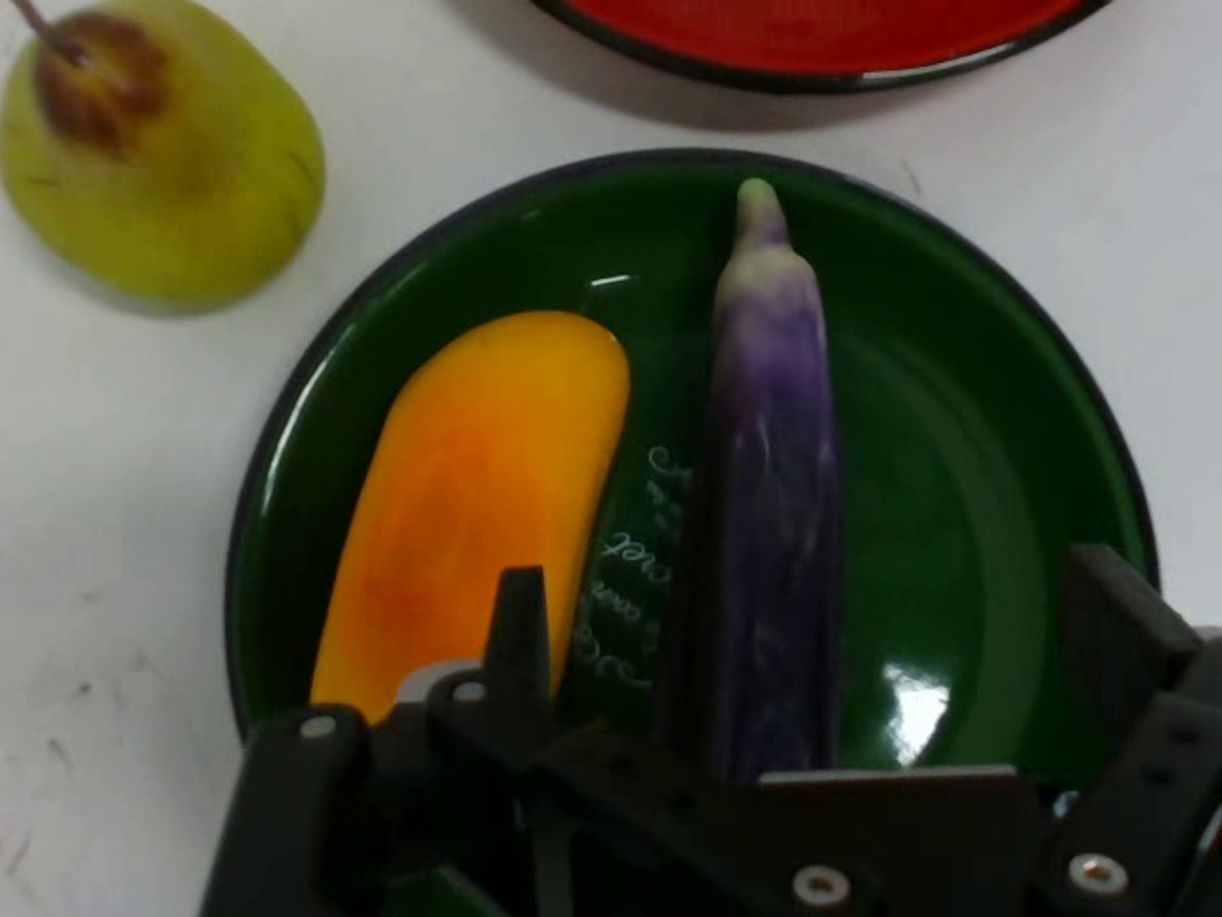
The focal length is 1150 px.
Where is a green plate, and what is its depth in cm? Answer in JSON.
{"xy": [986, 457], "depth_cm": 29.9}
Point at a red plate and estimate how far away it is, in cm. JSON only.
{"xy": [778, 46], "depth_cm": 31.6}
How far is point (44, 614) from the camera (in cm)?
30.6
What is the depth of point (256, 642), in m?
0.274
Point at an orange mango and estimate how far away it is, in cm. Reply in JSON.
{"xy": [499, 440], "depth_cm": 26.4}
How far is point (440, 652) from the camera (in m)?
0.249
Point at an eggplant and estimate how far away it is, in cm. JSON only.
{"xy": [749, 654], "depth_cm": 26.1}
